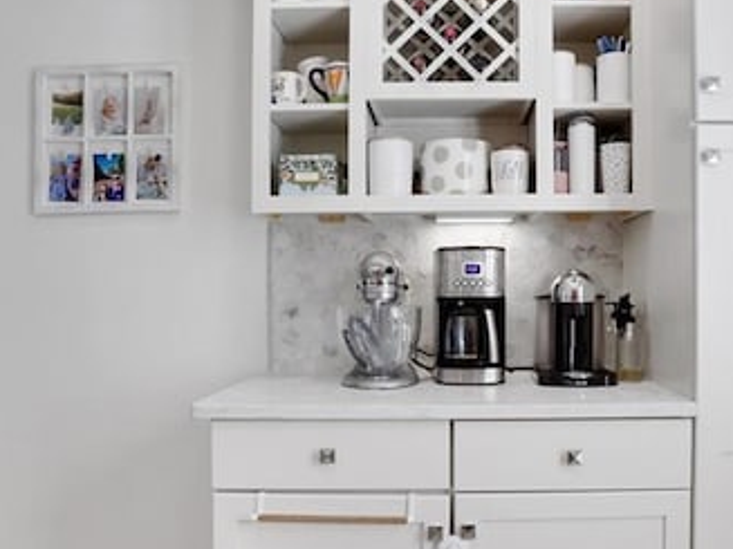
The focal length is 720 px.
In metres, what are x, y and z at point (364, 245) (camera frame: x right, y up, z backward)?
(0.00, 0.09, -2.23)

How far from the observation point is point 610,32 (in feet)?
6.62

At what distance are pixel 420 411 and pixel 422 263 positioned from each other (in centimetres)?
70

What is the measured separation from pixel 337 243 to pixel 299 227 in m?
0.13

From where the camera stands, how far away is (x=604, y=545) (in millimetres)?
1522

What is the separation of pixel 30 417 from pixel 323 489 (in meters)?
1.20

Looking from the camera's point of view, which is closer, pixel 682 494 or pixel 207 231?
pixel 682 494

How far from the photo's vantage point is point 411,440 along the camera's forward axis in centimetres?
158

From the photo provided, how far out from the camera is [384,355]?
6.11ft

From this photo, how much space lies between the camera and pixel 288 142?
224 centimetres

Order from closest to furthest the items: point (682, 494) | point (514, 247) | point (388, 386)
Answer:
point (682, 494) → point (388, 386) → point (514, 247)

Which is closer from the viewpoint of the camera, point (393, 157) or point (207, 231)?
point (393, 157)

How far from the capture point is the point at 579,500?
1.53 metres

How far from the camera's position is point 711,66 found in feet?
5.09

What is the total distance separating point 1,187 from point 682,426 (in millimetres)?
2099

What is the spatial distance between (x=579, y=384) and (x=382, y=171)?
0.76m

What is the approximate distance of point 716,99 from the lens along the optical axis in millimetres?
1545

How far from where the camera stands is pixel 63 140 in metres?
2.36

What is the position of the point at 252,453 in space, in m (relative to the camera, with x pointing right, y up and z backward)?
(-0.25, -0.40, -1.63)

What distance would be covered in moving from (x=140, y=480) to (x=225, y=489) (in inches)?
30.9

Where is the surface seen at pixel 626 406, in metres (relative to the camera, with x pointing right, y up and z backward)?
(0.58, -0.29, -1.52)

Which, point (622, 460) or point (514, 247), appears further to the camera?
point (514, 247)

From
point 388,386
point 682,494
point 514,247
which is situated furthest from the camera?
point 514,247
